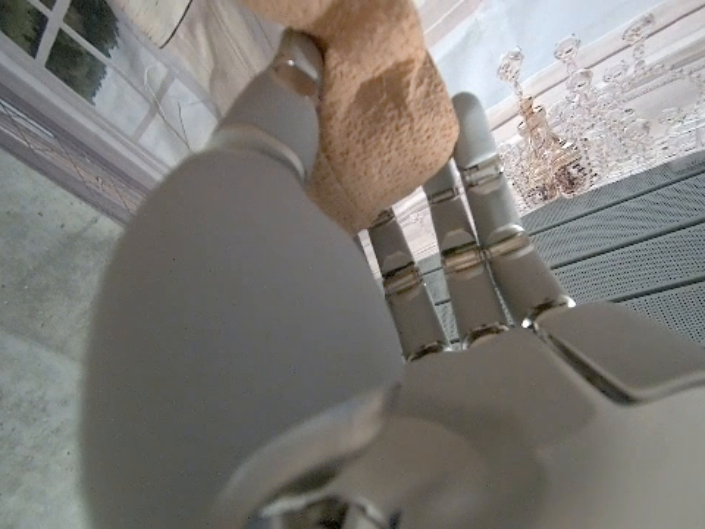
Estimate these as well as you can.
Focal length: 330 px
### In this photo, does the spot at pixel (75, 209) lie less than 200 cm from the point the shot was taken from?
Yes

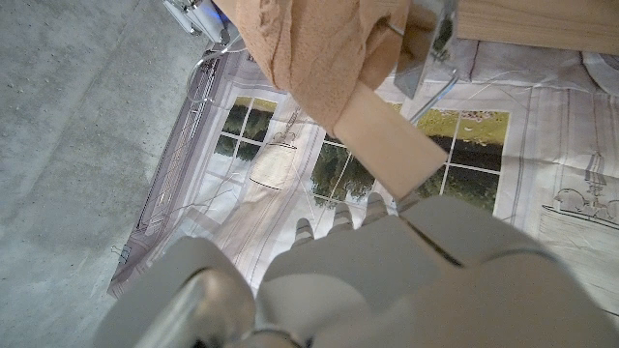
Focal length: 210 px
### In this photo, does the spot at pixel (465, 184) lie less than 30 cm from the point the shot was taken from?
No

